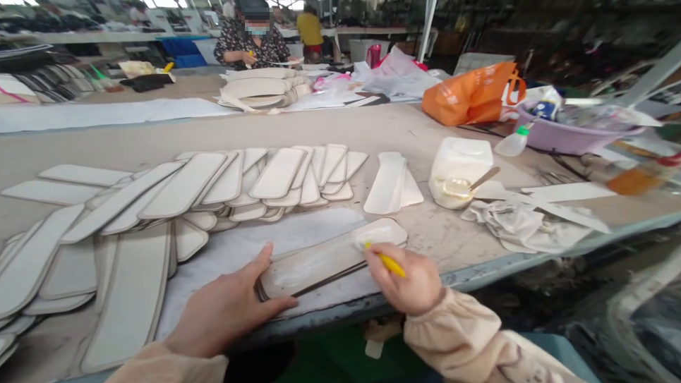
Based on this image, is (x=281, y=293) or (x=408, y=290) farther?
(x=281, y=293)

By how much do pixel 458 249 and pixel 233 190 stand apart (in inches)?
17.39

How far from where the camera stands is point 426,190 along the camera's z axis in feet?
1.66

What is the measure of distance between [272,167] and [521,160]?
0.68 metres

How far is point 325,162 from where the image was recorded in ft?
1.86

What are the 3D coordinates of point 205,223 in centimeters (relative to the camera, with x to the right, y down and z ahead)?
(-23.7, 7.4, 40.5)

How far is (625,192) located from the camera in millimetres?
490

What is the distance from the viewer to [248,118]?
33.98 inches

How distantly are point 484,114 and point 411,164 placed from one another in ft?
1.43

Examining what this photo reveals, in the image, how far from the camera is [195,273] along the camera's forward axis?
14.53 inches

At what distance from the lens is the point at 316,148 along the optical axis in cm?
63.5

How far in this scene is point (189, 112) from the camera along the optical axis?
0.91 meters

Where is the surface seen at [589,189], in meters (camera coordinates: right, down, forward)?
(0.600, -0.006, 0.490)

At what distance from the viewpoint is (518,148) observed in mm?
591

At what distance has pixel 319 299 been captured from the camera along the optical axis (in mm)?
321

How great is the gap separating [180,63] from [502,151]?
4873 mm

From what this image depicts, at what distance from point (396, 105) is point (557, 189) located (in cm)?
73.8

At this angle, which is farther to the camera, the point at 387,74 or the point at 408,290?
the point at 387,74

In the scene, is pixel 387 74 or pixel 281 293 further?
pixel 387 74

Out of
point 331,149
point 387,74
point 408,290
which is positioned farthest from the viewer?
point 387,74

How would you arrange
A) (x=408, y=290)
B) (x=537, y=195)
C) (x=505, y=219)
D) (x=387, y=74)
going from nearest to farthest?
(x=408, y=290) → (x=505, y=219) → (x=537, y=195) → (x=387, y=74)

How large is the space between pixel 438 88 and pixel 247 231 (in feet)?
3.02

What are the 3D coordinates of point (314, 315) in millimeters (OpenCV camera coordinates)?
(-34, 226, 309)
